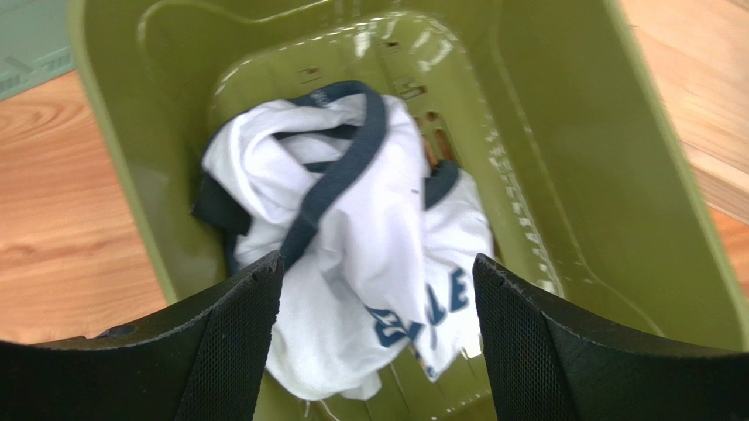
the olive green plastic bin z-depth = 11.0 inches
